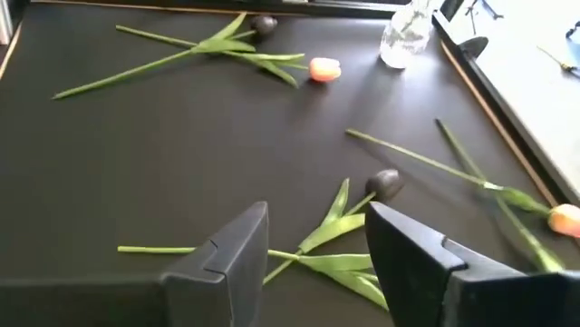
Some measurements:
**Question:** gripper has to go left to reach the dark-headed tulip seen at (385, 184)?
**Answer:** No

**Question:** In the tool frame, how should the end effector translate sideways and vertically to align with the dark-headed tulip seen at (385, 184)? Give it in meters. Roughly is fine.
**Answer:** 0.10m right and 0.09m down

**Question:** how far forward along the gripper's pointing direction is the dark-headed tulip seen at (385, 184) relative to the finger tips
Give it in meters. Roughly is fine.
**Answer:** 0.22m

